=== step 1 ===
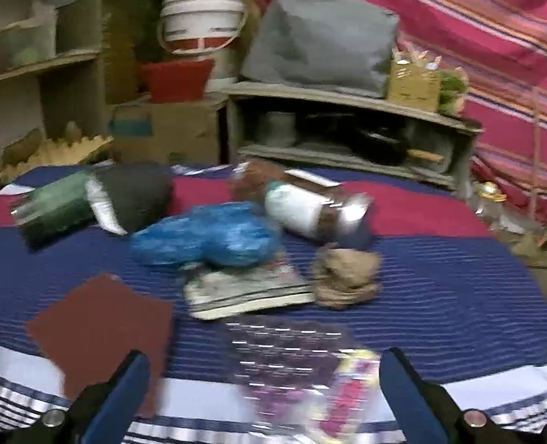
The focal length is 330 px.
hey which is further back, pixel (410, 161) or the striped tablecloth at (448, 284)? Pixel (410, 161).
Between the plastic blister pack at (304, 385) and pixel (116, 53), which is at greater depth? Pixel (116, 53).
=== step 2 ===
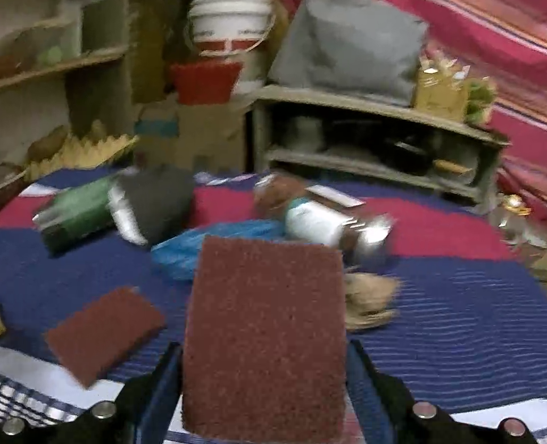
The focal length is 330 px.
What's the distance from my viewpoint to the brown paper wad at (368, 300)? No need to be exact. 22 cm.
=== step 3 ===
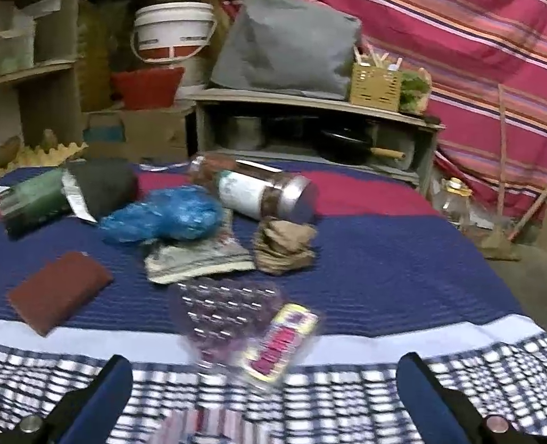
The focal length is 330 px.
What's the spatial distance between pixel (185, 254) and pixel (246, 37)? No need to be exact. 96 cm.
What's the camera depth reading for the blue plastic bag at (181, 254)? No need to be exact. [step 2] 26 cm.
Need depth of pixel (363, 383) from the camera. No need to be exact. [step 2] 9 cm.
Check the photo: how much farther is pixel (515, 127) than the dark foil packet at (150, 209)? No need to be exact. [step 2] 76 cm.
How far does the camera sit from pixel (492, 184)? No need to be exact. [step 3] 131 cm.
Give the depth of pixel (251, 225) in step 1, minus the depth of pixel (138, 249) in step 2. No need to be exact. -9 cm.
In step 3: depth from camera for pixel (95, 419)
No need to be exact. 7 cm.
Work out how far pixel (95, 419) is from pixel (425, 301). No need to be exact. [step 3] 25 cm.
